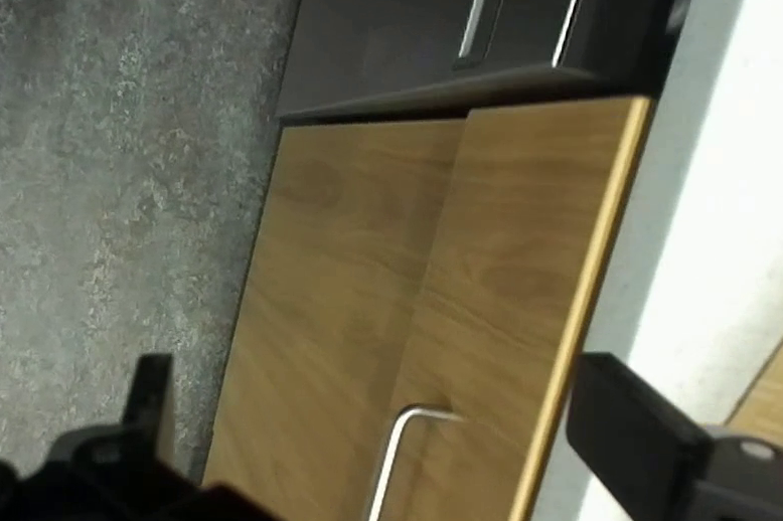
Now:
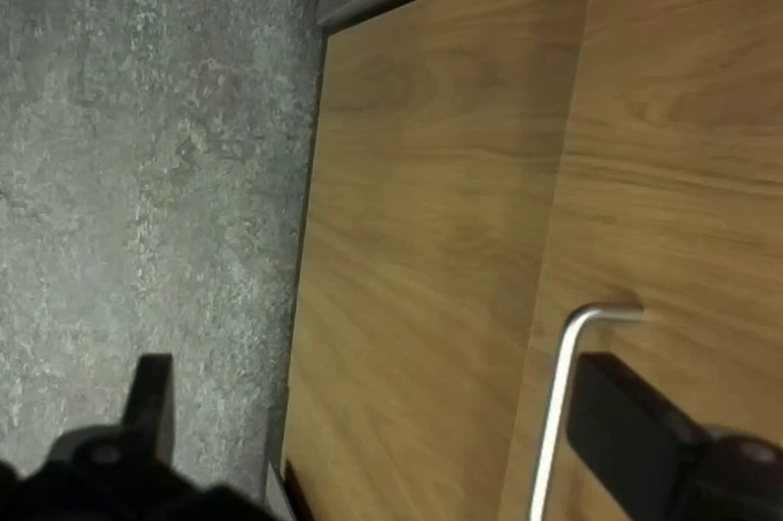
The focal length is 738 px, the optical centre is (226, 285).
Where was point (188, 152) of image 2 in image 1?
[149, 208]
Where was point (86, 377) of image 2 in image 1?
[28, 401]
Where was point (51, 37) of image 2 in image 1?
[39, 92]
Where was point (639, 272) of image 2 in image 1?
[455, 385]
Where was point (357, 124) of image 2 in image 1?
[296, 212]
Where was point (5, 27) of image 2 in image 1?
out of view
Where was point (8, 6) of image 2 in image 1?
[3, 60]
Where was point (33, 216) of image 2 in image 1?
[0, 249]
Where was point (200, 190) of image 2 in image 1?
[156, 244]
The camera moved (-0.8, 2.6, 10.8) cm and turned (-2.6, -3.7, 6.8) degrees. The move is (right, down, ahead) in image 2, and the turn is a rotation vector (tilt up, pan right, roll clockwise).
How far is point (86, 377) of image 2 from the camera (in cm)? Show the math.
Match in image 1: (28, 401)
Lens distortion: small
Corrected for the turn = (28, 401) rotated by (2.6, 3.7, -6.8) degrees = (92, 385)
Shift in y = 385 − 377 = 8 px, too small to triangulate
Estimated depth ≈ 106.8 cm
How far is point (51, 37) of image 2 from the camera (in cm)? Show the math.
Match in image 1: (39, 92)
Lens distortion: small
Corrected for the turn = (39, 92) rotated by (2.6, 3.7, -6.8) degrees = (64, 80)
Shift in y = 80 − 37 = 43 px
Pixels from centre = 80 − 285 = -205 px
Depth = (focal length × move down − pixels from centre × move ahead) ÷ shift = (738 × 2.6 − (-205) × 10.8) ÷ 43 = (1918.8 − (-2214)) ÷ 43 = 4132.8 ÷ 43 = 96.1 cm
